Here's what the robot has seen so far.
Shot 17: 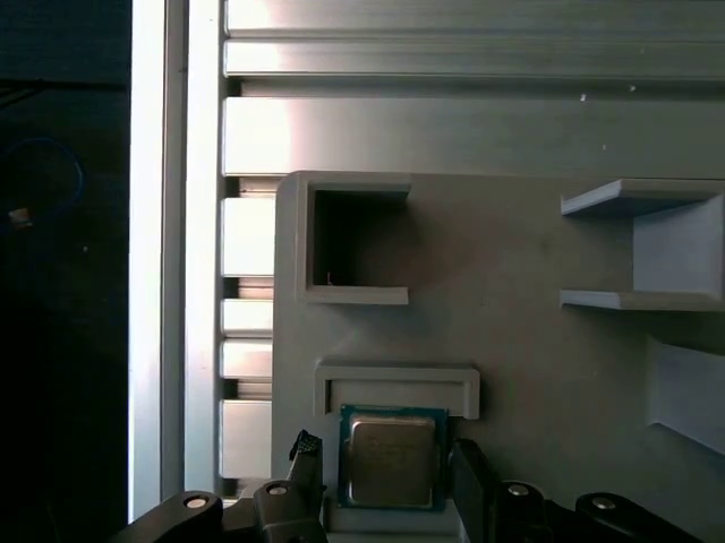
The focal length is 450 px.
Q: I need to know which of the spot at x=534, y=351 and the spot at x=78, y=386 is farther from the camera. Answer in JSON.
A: {"answer": "spot at x=78, y=386"}
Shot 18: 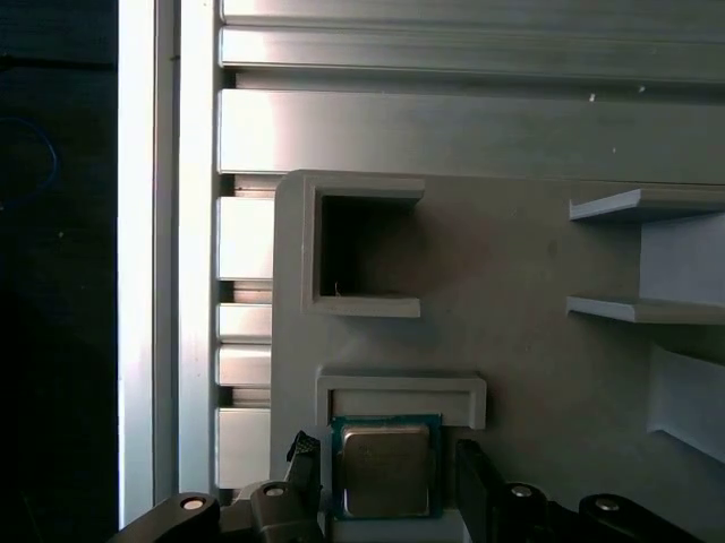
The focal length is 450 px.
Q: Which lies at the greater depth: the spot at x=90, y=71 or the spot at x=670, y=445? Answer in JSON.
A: {"answer": "spot at x=90, y=71"}
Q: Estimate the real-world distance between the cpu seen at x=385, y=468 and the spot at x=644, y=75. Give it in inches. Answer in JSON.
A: {"answer_in": 6.9}
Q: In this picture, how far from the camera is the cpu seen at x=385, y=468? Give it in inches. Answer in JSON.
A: {"answer_in": 5.9}
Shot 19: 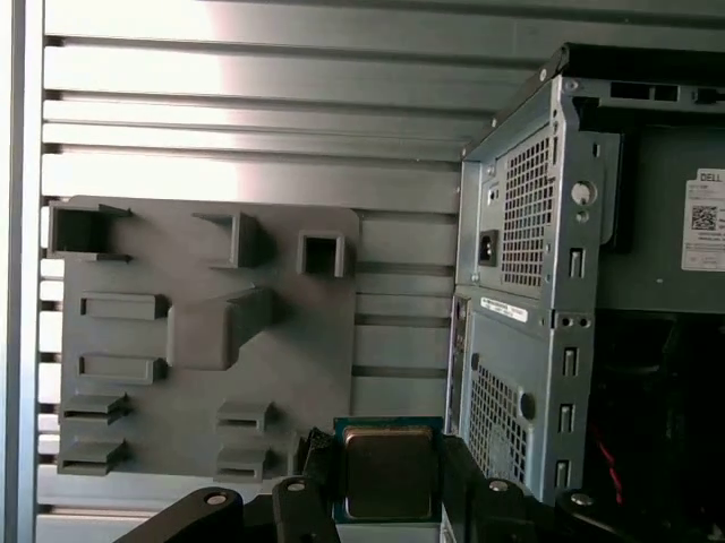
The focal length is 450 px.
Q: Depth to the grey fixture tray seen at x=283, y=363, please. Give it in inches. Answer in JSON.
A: {"answer_in": 13.2}
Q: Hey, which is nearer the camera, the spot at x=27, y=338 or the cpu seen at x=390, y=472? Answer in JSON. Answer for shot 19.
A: {"answer": "cpu seen at x=390, y=472"}
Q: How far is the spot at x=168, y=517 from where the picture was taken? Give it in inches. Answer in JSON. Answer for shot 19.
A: {"answer_in": 3.7}
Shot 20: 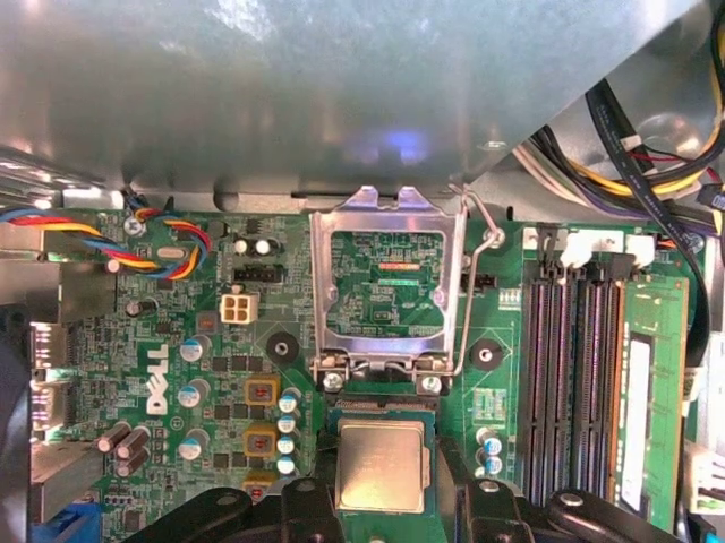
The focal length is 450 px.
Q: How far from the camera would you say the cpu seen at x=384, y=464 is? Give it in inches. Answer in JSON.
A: {"answer_in": 6.0}
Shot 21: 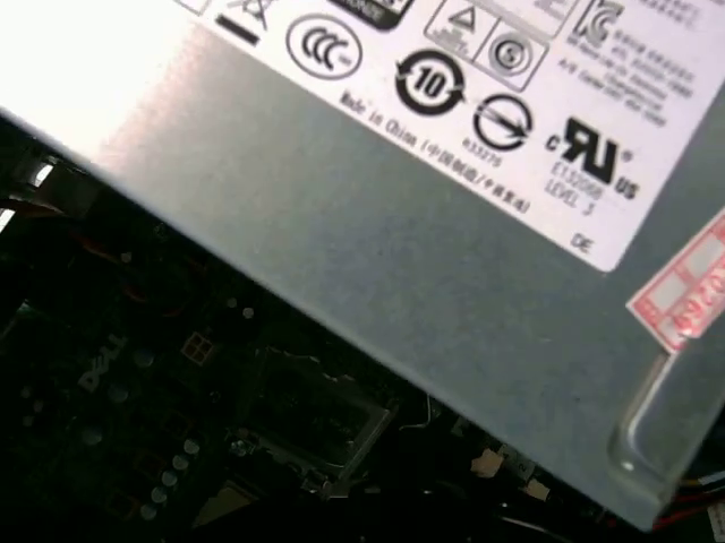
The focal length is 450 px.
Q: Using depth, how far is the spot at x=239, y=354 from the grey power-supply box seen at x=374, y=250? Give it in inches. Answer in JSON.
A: {"answer_in": 5.9}
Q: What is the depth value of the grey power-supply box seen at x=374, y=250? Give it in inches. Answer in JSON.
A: {"answer_in": 1.7}
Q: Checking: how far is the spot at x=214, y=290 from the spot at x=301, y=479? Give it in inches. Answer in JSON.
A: {"answer_in": 3.3}
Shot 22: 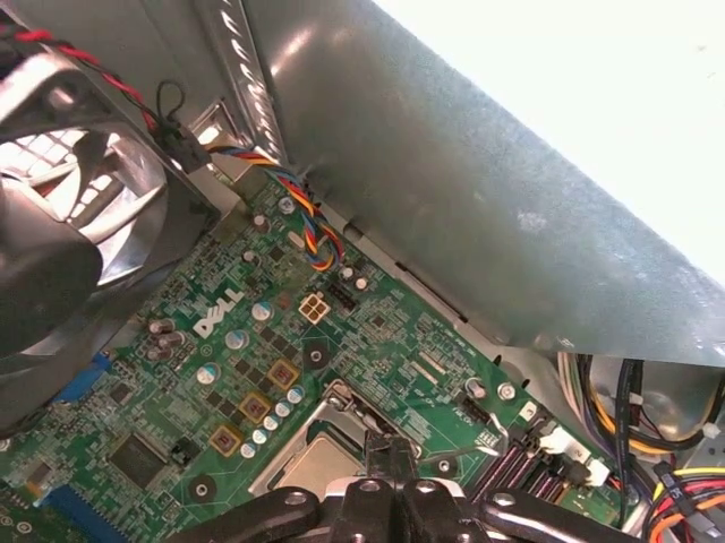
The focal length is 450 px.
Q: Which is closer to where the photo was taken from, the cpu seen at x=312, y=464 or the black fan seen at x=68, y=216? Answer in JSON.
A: {"answer": "black fan"}
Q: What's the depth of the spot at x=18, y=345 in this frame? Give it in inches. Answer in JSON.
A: {"answer_in": 4.2}
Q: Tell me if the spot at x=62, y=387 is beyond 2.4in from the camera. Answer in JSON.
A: {"answer": true}
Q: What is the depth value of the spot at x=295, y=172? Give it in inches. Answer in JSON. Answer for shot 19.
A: {"answer_in": 13.3}
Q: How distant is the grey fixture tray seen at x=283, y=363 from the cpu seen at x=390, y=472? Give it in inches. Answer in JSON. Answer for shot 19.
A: {"answer_in": 8.0}
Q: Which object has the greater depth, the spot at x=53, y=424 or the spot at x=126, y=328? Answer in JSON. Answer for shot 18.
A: {"answer": "spot at x=53, y=424"}
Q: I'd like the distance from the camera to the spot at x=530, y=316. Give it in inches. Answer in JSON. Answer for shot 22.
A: {"answer_in": 5.6}
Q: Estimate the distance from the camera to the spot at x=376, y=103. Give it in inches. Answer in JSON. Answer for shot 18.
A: {"answer_in": 6.5}
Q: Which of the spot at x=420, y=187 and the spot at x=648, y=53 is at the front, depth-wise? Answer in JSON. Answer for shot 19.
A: {"answer": "spot at x=648, y=53"}
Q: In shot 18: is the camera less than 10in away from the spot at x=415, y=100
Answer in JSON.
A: {"answer": true}
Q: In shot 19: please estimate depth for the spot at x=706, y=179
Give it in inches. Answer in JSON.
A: {"answer_in": 7.3}
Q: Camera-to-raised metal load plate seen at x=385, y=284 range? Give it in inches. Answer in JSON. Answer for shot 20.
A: {"answer_in": 6.5}
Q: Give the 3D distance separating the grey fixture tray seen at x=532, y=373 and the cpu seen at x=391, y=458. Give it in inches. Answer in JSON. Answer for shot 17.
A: {"answer_in": 2.4}
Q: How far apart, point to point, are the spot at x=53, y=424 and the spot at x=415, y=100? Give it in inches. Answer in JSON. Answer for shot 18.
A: {"answer_in": 46.5}
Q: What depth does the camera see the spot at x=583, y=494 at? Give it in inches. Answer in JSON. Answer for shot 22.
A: {"answer_in": 7.1}
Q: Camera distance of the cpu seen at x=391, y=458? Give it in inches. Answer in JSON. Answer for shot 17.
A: {"answer_in": 6.1}
